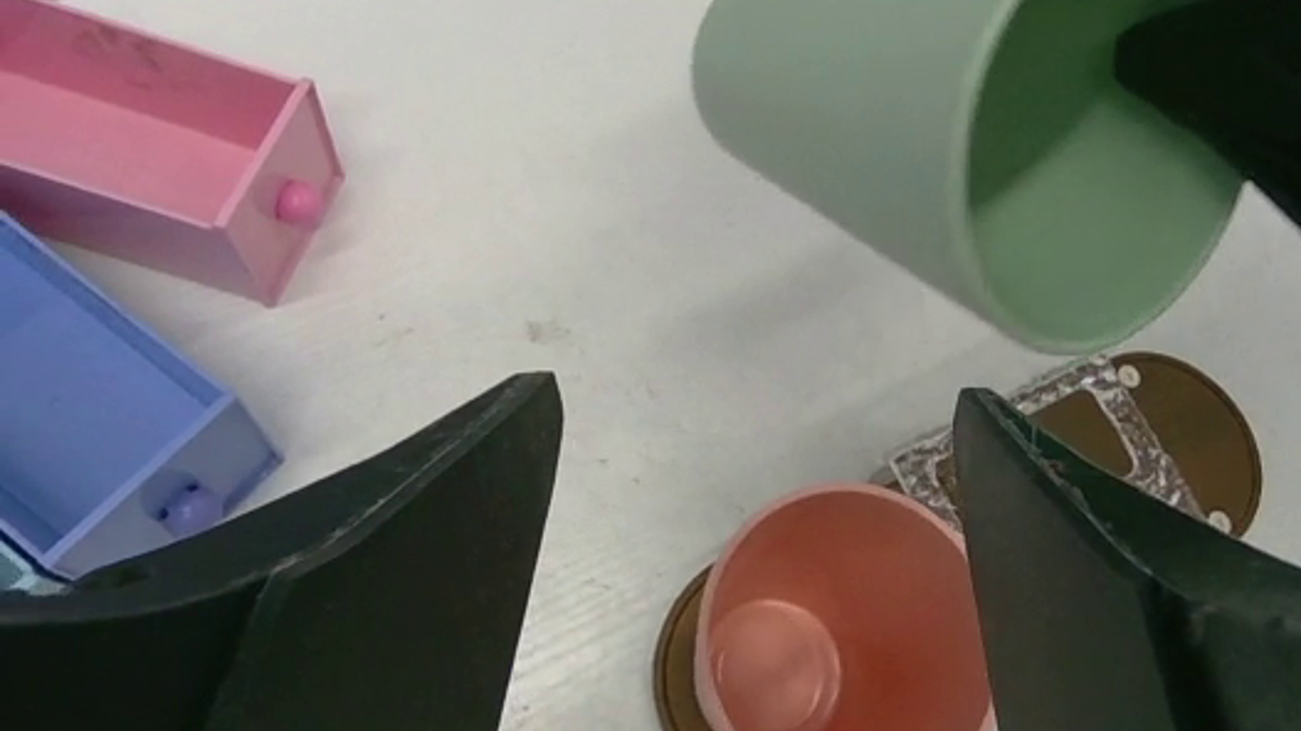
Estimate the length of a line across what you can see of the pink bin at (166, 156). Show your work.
True span ≈ 9.2 cm
Edges: (118, 256), (182, 49)
Apparent span = √((182 − 118)² + (256 − 49)²) = 217 px
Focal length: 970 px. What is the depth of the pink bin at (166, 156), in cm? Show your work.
Distance from the camera = focal length × true span ÷ apparent span = 970 × 9.2 ÷ 217 = 41.1 cm
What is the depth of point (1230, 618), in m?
0.06
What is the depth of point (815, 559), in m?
0.34
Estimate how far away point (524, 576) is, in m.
0.13
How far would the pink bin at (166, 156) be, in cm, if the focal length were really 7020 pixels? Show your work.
Distance from the camera = focal length × true span ÷ apparent span = 7020 × 9.2 ÷ 217 = 297.6 cm
